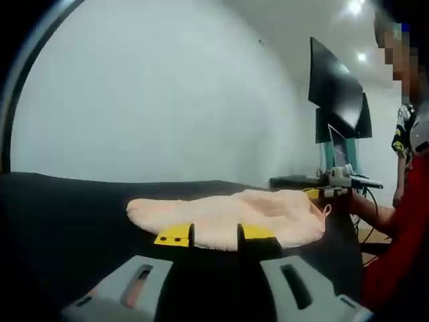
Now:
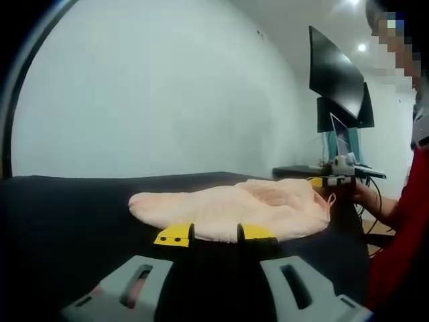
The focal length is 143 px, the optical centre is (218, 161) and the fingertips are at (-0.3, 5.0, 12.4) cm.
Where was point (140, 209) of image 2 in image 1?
[138, 215]
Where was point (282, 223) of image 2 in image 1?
[279, 232]
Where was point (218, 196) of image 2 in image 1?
[216, 205]
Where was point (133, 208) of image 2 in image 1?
[130, 214]
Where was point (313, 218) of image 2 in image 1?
[309, 228]
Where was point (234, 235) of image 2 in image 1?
[231, 242]
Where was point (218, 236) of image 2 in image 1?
[214, 243]
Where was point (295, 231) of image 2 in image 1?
[290, 241]
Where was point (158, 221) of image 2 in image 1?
[156, 227]
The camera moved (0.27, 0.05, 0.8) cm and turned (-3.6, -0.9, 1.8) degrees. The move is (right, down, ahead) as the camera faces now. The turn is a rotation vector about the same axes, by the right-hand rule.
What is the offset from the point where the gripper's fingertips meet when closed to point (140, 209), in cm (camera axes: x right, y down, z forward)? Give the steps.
Match in image 1: (138, 215)
Lens distortion: too large to triangulate
Depth ~ 20.1 cm
Right of the camera ~ -12.9 cm
Down from the camera ~ 8.0 cm
Offset = (right, down, depth) - fingertips = (-12.9, 8.0, 20.1) - (-0.3, 5.0, 12.4) = (-12.6, 3.0, 7.7) cm
Between the fingers? no
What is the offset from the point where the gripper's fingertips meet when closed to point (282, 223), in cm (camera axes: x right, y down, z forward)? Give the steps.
Match in image 1: (279, 232)
Lens distortion: too large to triangulate
Depth ~ 17.7 cm
Right of the camera ~ 9.3 cm
Down from the camera ~ 9.1 cm
Offset = (right, down, depth) - fingertips = (9.3, 9.1, 17.7) - (-0.3, 5.0, 12.4) = (9.6, 4.1, 5.3) cm
Between the fingers? no
